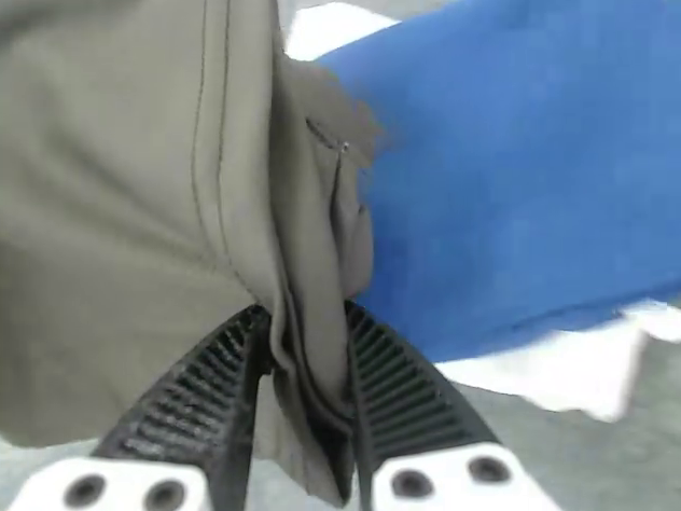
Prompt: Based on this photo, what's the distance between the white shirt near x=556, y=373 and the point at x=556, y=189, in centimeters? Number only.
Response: 7.7

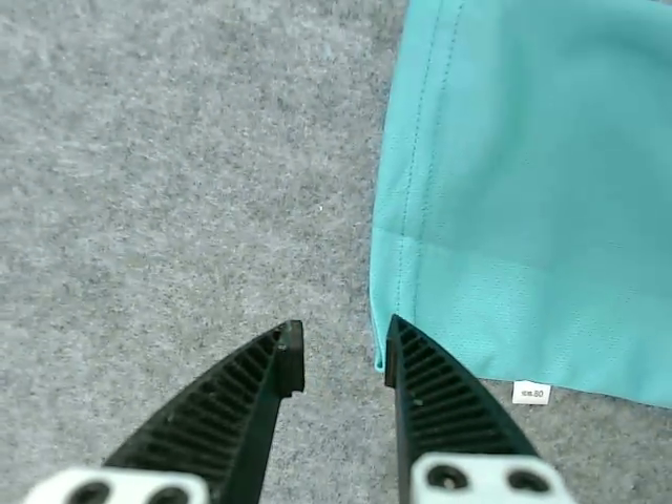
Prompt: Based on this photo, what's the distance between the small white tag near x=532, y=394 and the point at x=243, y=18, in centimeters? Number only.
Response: 18.4

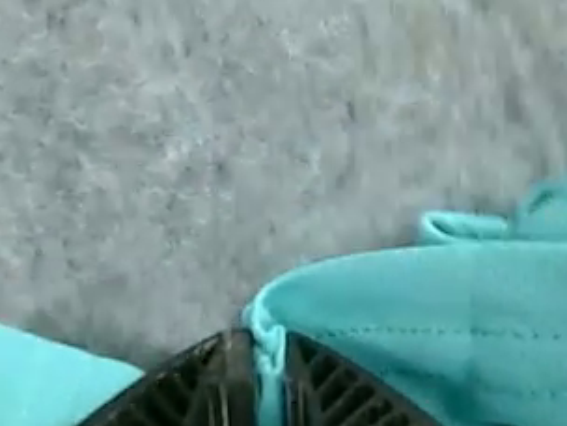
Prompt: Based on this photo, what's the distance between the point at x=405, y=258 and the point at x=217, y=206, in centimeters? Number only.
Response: 2.9

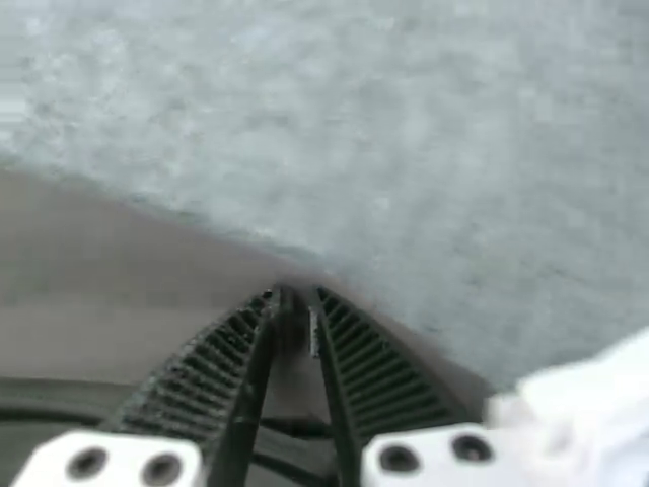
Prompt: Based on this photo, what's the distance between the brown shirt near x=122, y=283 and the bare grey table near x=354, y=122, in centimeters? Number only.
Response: 7.9

